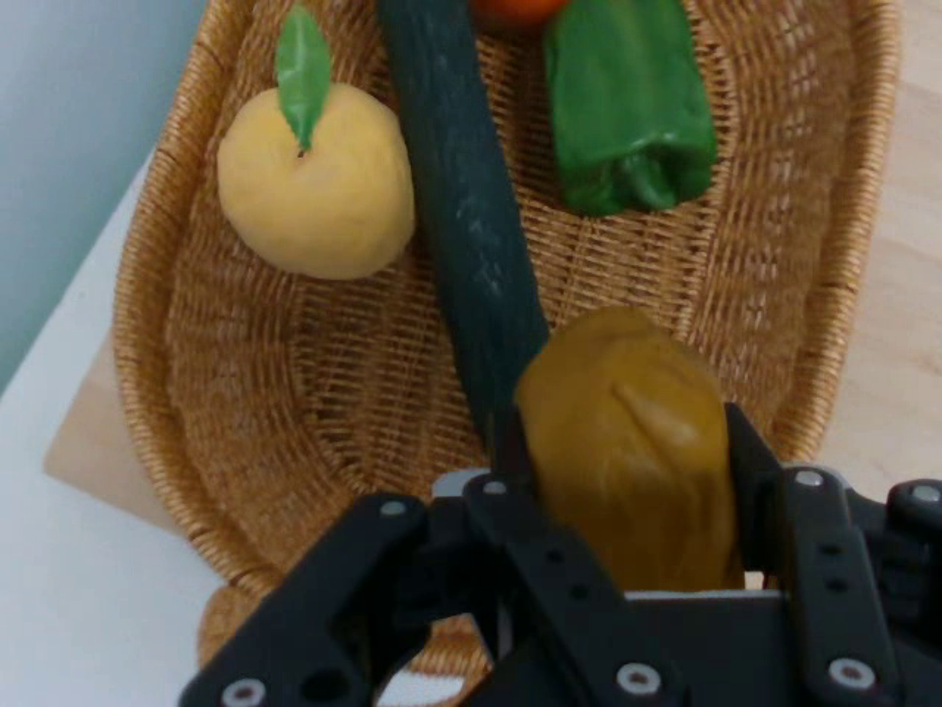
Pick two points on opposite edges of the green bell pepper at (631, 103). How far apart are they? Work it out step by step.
Physical size ~ 5.9 cm
Edge pixels: (551, 112), (706, 96)
Size in pixels = sqrt((706 - 551)**2 + (112 - 96)**2) = 156 px
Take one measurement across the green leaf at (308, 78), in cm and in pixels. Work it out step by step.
Physical size ~ 2.0 cm
Edge pixels: (277, 78), (330, 78)
Size in pixels = 330 - 277 = 53 px
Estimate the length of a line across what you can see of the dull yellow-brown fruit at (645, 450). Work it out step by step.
Physical size ~ 3.7 cm
Edge pixels: (533, 462), (727, 442)
Size in pixels = sqrt((727 - 533)**2 + (462 - 442)**2) = 195 px
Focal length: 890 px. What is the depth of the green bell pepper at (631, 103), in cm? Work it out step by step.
Depth = focal length * physical size / size in pixels = 890 * 5.9 / 156 = 33.7 cm
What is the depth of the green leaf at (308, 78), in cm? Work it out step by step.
Depth = focal length * physical size / size in pixels = 890 * 2.0 / 53 = 33.6 cm
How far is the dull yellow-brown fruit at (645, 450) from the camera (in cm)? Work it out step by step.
Depth = focal length * physical size / size in pixels = 890 * 3.7 / 195 = 16.9 cm
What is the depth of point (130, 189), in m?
0.423
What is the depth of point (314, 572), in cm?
12.6
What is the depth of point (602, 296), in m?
0.391
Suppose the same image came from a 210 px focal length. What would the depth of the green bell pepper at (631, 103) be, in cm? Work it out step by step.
Depth = focal length * physical size / size in pixels = 210 * 5.9 / 156 = 7.9 cm
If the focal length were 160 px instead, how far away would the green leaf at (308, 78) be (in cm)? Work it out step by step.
Depth = focal length * physical size / size in pixels = 160 * 2.0 / 53 = 6.0 cm
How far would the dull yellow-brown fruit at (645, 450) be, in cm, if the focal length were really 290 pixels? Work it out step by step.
Depth = focal length * physical size / size in pixels = 290 * 3.7 / 195 = 5.5 cm
